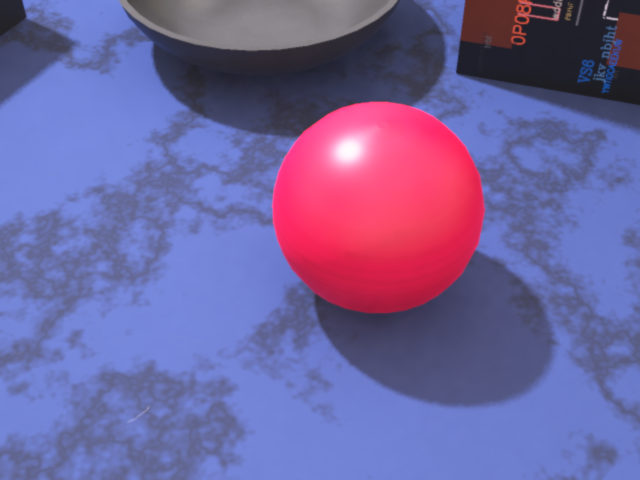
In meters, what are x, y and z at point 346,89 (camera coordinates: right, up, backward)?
(0.011, 0.064, -0.395)

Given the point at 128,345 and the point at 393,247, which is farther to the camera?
the point at 128,345

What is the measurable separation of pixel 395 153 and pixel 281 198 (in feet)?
0.126

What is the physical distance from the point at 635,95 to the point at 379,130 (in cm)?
16.4

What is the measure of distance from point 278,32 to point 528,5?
0.113m

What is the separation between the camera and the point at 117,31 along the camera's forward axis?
42.6cm

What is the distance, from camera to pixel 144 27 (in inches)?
14.67

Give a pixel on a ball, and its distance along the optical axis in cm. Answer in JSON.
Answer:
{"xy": [378, 207], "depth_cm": 26.1}

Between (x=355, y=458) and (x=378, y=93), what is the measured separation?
0.177 metres

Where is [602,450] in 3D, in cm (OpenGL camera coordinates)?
(8.2, -6.1, -27.0)

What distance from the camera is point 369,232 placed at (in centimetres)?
26.2

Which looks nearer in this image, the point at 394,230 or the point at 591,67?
the point at 394,230

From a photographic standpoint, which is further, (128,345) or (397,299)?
(128,345)

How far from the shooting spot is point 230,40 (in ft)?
1.357

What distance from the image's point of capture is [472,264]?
1.058ft

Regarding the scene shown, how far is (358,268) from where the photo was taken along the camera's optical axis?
10.51 inches

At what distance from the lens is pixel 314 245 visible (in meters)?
0.270

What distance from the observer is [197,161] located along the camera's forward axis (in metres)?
0.361
